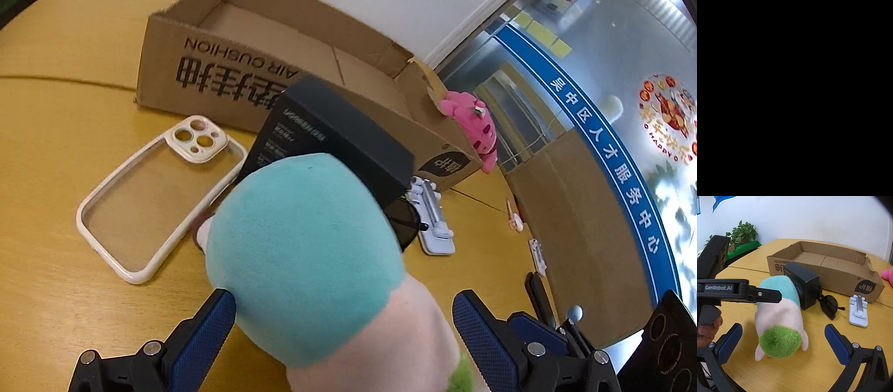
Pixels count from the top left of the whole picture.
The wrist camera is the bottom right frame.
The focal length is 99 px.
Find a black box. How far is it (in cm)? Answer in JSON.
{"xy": [803, 283], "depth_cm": 19.9}
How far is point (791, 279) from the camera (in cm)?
24.0
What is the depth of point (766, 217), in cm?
97.6
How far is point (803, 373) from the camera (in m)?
0.142
